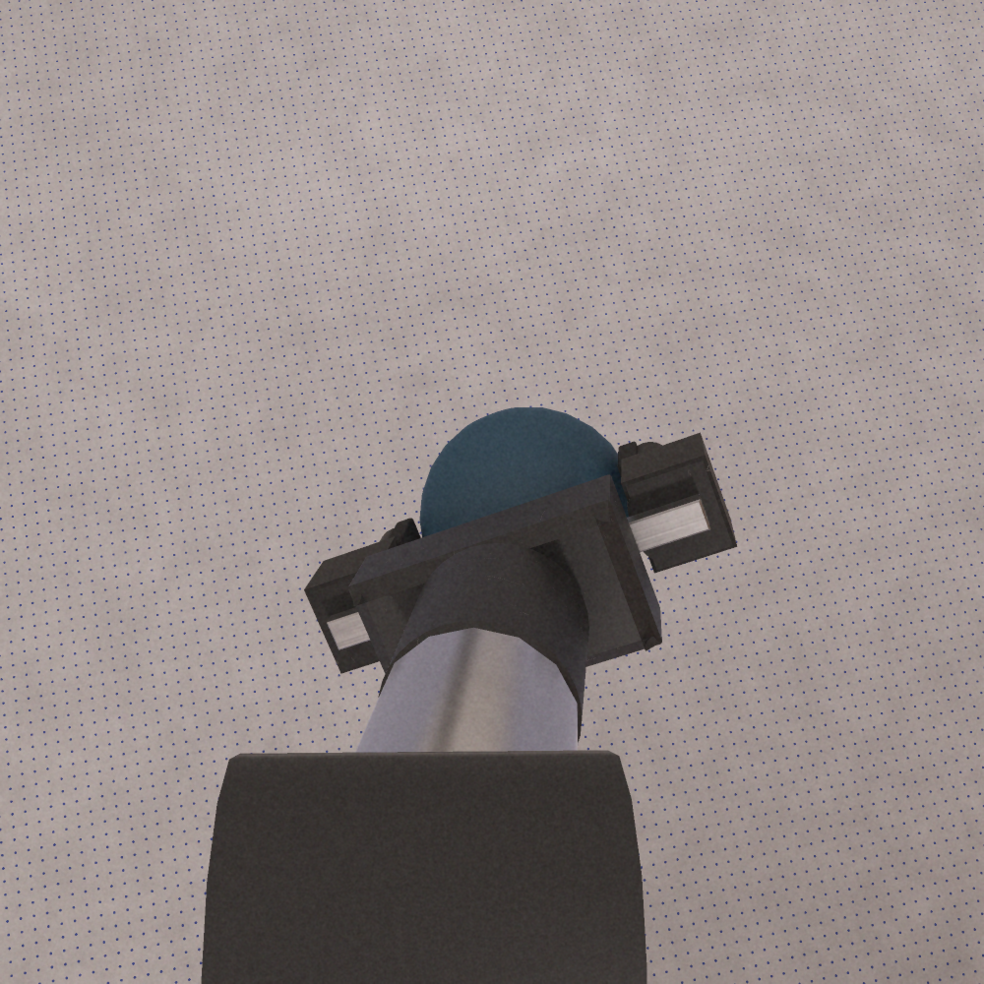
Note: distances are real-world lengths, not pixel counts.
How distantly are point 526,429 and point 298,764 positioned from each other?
19.6 centimetres

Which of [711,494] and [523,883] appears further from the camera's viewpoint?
[711,494]

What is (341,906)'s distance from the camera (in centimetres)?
17.4

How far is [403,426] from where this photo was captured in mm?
1412

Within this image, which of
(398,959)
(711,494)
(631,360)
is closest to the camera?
(398,959)

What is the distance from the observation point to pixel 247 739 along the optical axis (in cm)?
128.4

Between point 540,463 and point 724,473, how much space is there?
107.2 centimetres

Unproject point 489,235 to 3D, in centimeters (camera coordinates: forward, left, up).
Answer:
(150.3, 0.3, 29.8)

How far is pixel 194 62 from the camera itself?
156.7 cm

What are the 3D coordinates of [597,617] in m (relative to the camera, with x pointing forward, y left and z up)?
(0.314, -0.026, -0.030)

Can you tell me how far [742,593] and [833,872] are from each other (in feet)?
0.955

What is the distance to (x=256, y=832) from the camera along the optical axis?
0.180 meters

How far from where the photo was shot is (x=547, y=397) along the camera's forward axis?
143.4 cm

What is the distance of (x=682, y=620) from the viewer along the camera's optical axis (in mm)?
1351

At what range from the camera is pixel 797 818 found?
128.5 centimetres

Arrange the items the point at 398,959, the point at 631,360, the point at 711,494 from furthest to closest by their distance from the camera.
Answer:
the point at 631,360 > the point at 711,494 > the point at 398,959

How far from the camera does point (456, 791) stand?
187 millimetres

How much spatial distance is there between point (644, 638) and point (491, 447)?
0.085 metres

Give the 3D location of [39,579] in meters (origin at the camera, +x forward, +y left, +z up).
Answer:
(1.330, 0.465, -0.089)

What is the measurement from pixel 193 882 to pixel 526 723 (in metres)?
1.096

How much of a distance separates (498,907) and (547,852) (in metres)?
0.010
